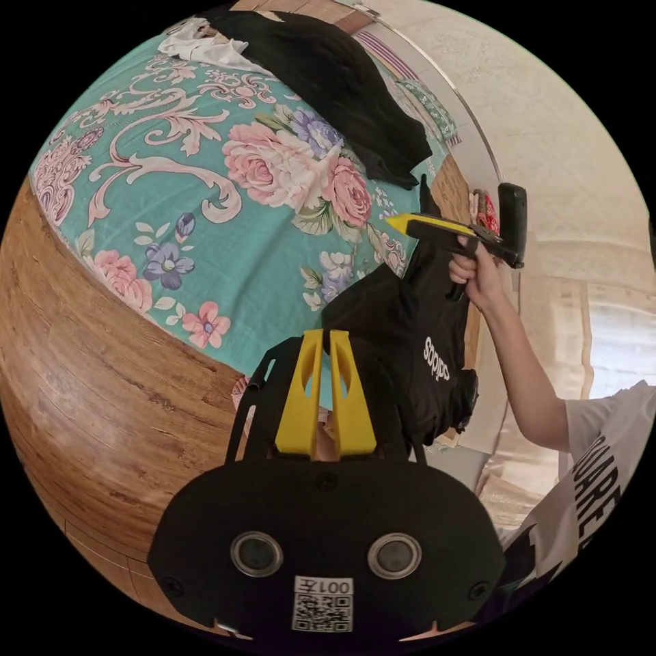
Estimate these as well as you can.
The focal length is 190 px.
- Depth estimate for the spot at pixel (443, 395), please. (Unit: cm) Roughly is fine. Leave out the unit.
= 59
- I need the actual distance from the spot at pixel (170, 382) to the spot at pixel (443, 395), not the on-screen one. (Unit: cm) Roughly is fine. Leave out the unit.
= 96
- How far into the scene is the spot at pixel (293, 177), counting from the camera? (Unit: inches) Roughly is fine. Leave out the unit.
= 8
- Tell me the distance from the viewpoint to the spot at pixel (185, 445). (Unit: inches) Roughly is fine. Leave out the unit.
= 22
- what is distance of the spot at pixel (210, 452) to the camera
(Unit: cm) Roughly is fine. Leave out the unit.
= 62
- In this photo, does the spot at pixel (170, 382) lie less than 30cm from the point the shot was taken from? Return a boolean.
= False
